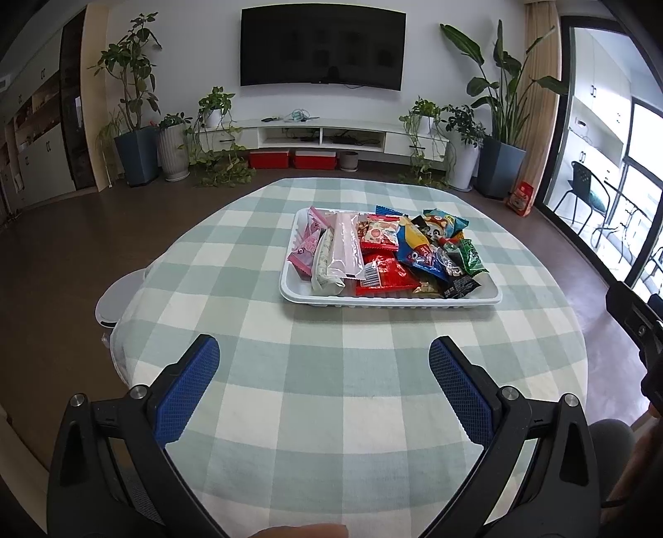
how far is the green-and-cream checked cloth located at (332,393) from the white tray located at (290,294) in real life
108 millimetres
What is the depth value of the spot at pixel (376,417)?
190 millimetres
Does the camera see the green-and-cream checked cloth located at (332,393) at a greater distance than the white tray located at (290,294)? Reply YES or NO.
NO
Next: the spot at pixel (491,215) or the spot at pixel (405,295), which is closer to the camera?
the spot at pixel (405,295)
Report the depth value at the spot at pixel (450,74).
1574 millimetres
Depth difference? the spot at pixel (275,204) vs. the spot at pixel (185,272).
160 millimetres
